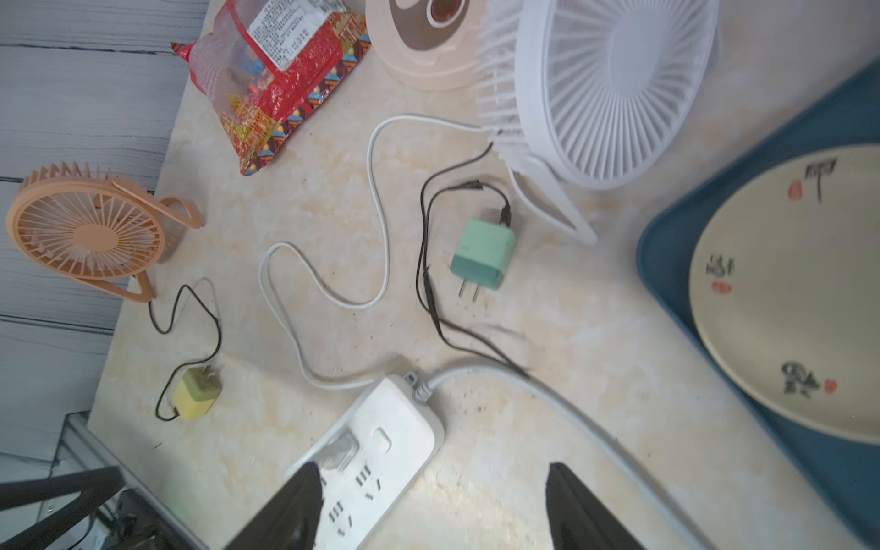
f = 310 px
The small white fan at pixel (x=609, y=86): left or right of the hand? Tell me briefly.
Right, I think.
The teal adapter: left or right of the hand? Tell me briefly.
Right, I think.
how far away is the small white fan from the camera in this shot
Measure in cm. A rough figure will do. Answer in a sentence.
It's 17 cm away.
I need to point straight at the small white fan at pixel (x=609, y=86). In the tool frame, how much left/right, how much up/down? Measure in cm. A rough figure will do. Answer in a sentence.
It's 9 cm right and 10 cm up in the gripper's frame.
